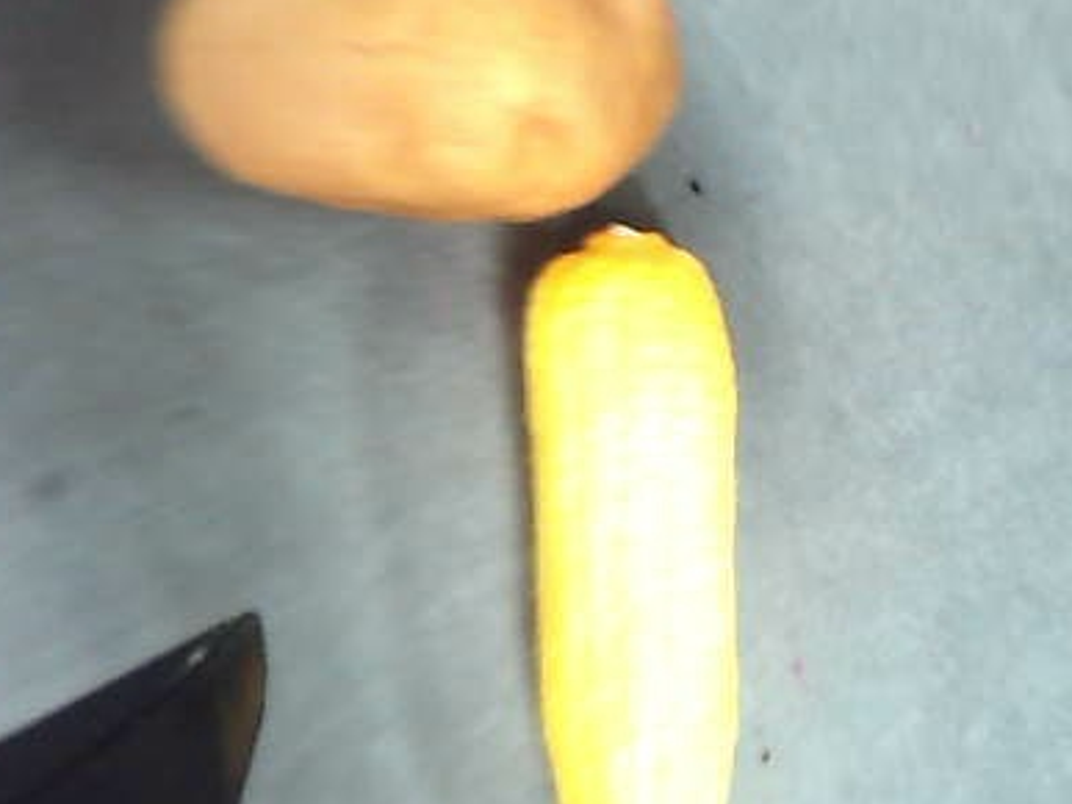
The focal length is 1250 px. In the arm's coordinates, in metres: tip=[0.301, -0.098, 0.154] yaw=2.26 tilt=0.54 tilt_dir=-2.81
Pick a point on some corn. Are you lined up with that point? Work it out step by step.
Corn: at (632, 561)
Going straight down, the gripper lands at: (577, 616)
Offset right in the image ≈ 0.010 m
Offset up in the image ≈ 0.010 m
Image right, in the arm's axes = (cos(yaw), sin(yaw)) = (cos(2.26), sin(2.26)) = (-0.636, 0.772)
Image up, in the arm's axes = (-sin(yaw), cos(yaw)) = (-0.772, -0.636)
Move = offset right · image right + offset up · image up = 0.010 · (-0.636, 0.772) + 0.010 · (-0.772, -0.636) = (-0.014, 0.001) m
Goal = tip + move = (0.301, -0.098) + (-0.014, 0.001) = (0.287, -0.097) m
Length of the move = √((-0.014)² + 0.001²) = 0.014 m
Lined up (within 0.02 m)? 0.014 < 0.02, so yes
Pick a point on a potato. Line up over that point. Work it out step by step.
Potato: at (419, 59)
Going straight down, the gripper lands at: (577, 616)
Offset right in the image ≈ -0.032 m
Offset up in the image ≈ 0.096 m
Image right, in the arm's axes = (cos(yaw), sin(yaw)) = (cos(2.26), sin(2.26)) = (-0.636, 0.772)
Image up, in the arm's axes = (-sin(yaw), cos(yaw)) = (-0.772, -0.636)
Move = offset right · image right + offset up · image up = -0.032 · (-0.636, 0.772) + 0.096 · (-0.772, -0.636) = (-0.054, -0.086) m
Goal = tip + move = (0.301, -0.098) + (-0.054, -0.086) = (0.247, -0.184) m
Length of the move = √((-0.054)² + (-0.086)²) = 0.102 m
Already lined up (within 0.02 m)? 0.102 ≥ 0.02, so no
